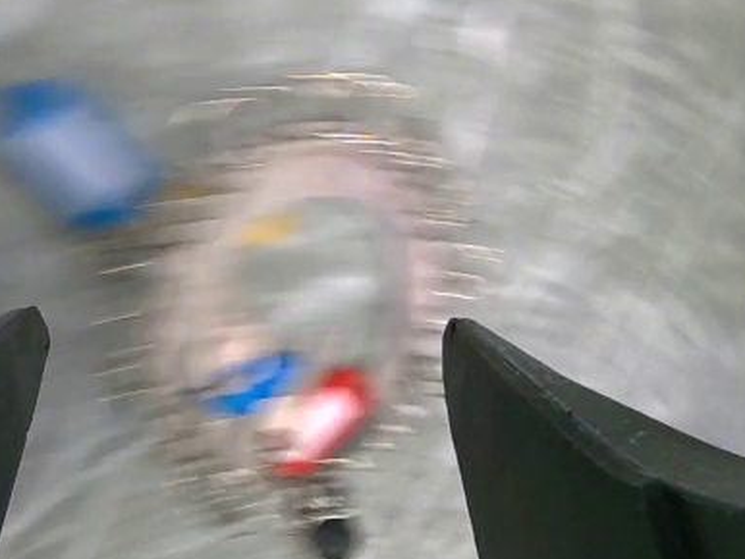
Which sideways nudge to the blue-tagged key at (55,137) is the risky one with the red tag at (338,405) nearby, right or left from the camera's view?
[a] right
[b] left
a

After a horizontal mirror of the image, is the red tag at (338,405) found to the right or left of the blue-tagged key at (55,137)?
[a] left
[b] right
a

